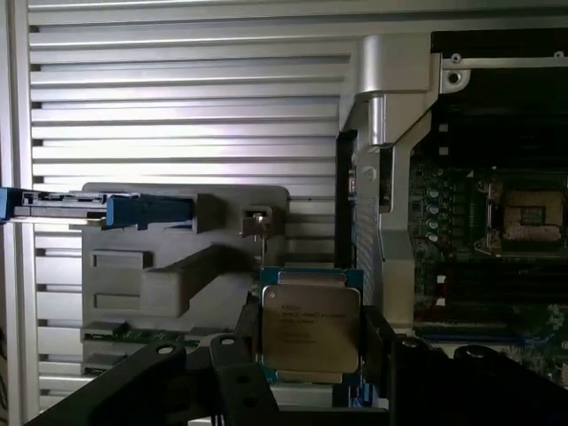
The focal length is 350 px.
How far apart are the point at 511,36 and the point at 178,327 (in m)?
0.36

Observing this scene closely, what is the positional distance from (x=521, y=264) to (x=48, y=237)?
0.48 meters

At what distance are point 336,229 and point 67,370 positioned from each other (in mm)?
334

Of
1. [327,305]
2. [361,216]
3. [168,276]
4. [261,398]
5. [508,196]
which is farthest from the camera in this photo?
[508,196]

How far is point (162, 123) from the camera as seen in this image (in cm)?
36.3

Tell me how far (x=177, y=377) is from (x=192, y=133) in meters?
0.30

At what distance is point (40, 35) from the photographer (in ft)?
1.21

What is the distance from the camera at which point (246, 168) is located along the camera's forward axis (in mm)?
357

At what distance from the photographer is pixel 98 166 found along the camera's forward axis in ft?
1.22

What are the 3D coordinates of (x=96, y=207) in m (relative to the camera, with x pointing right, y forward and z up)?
(-0.113, 0.210, 0.006)

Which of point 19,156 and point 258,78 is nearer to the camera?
point 258,78

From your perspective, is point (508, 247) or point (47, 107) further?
point (47, 107)

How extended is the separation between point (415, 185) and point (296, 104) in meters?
0.14

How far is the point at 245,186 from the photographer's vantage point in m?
0.35

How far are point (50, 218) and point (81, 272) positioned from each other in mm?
191

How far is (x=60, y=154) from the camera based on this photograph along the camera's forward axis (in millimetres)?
374

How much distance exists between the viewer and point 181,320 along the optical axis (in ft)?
1.19

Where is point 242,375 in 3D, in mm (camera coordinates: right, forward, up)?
(-10, 83, -38)

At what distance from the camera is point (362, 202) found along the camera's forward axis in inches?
9.85

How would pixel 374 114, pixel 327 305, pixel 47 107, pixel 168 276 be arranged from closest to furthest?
pixel 327 305
pixel 374 114
pixel 168 276
pixel 47 107

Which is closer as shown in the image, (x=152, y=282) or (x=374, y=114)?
(x=374, y=114)

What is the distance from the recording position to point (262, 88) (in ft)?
1.15

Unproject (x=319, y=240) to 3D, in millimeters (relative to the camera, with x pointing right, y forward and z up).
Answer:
(37, 355, -24)
